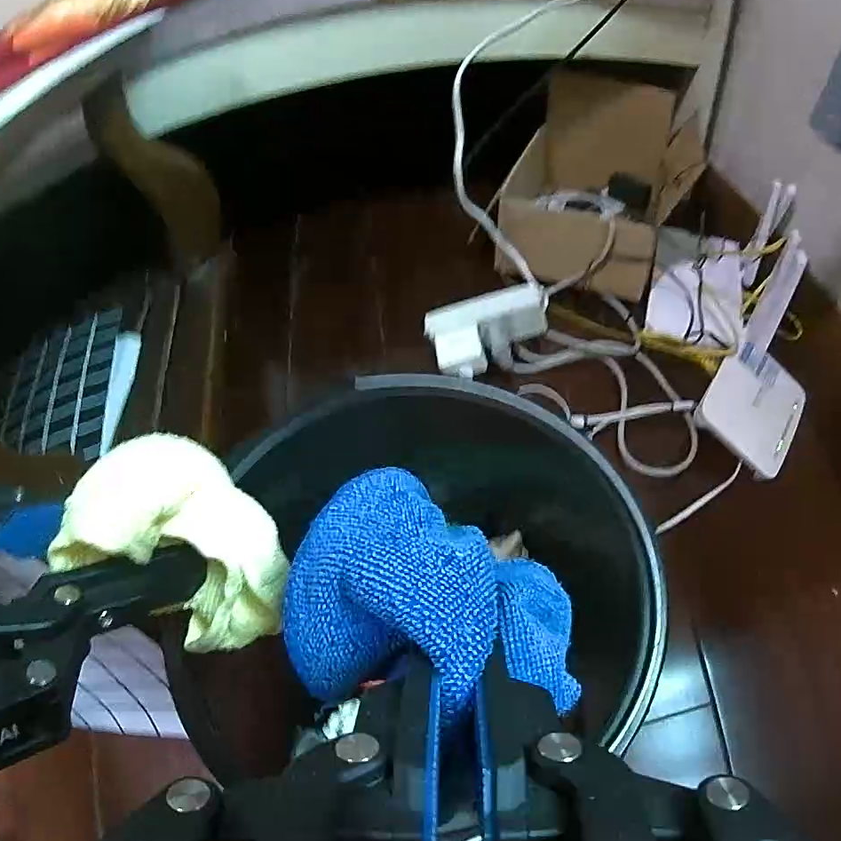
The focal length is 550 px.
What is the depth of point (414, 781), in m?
0.073
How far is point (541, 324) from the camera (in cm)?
58.8
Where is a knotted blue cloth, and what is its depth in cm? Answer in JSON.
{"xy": [381, 575], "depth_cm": 11.0}
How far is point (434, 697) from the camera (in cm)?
9.2
